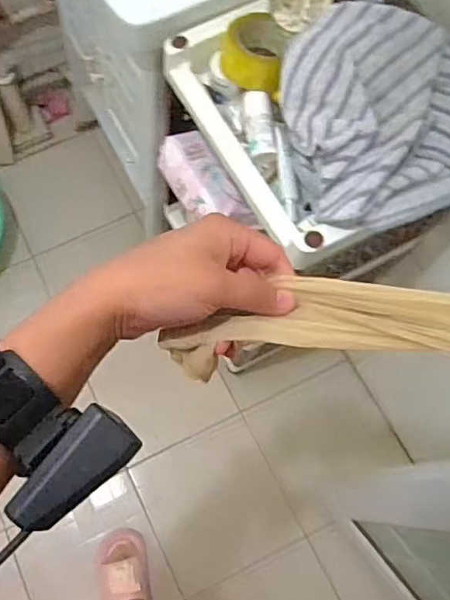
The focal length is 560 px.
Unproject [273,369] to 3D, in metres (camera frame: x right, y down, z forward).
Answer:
(0.108, 0.168, 1.372)

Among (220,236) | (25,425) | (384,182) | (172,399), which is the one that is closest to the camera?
(25,425)

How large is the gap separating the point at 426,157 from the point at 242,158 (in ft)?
0.69

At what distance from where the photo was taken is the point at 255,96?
72.9cm

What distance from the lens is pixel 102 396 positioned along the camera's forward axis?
1277 mm

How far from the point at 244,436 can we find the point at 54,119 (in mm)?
977

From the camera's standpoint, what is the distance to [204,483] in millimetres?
1285

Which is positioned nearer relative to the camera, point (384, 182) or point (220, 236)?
point (220, 236)

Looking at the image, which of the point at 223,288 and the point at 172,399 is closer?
the point at 223,288

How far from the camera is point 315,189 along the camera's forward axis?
0.68 metres

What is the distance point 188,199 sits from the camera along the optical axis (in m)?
0.87

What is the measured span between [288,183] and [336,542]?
85.5cm

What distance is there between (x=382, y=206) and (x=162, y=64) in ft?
1.13

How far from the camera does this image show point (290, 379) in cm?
136.8

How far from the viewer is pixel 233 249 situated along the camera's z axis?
308 millimetres

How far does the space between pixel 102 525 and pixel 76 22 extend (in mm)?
1046

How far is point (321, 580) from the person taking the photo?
3.968 feet

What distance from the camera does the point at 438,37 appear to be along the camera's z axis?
671 mm

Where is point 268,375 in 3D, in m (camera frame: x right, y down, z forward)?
(0.095, 0.181, 1.370)

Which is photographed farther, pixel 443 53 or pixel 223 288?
pixel 443 53

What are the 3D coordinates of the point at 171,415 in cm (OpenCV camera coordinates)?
(-13.1, 27.3, 131.8)

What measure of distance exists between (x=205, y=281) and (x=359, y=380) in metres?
1.14

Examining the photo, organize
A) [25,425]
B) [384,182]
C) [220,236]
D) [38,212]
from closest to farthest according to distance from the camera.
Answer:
[25,425] → [220,236] → [384,182] → [38,212]
